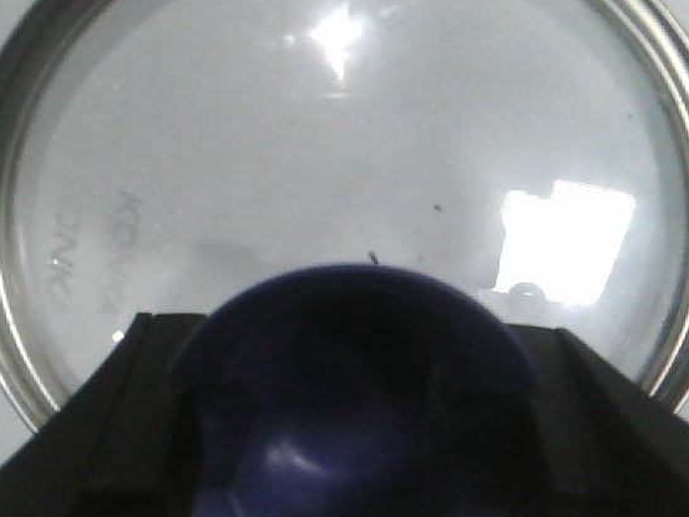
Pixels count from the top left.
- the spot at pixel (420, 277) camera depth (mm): 87
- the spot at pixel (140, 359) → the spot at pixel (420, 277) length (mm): 45
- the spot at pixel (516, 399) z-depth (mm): 93
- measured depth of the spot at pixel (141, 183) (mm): 142
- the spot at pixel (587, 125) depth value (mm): 135
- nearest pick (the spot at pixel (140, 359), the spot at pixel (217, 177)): spot at pixel (140, 359)
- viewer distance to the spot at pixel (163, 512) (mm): 78
